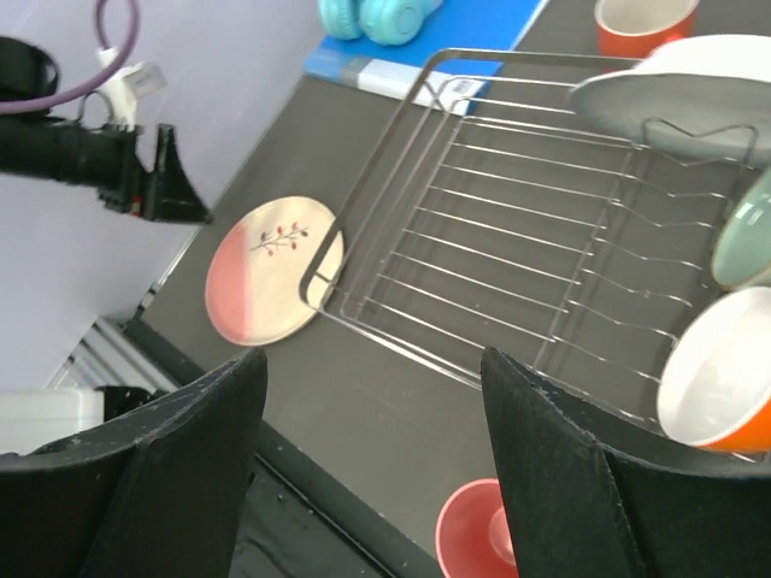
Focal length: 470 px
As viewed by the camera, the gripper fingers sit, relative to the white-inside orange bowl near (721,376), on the left.
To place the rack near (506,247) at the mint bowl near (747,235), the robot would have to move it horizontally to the right in the image.
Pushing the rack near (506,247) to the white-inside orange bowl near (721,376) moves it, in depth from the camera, closer
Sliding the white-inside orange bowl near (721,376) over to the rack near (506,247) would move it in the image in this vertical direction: up.
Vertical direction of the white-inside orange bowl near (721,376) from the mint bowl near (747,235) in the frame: down
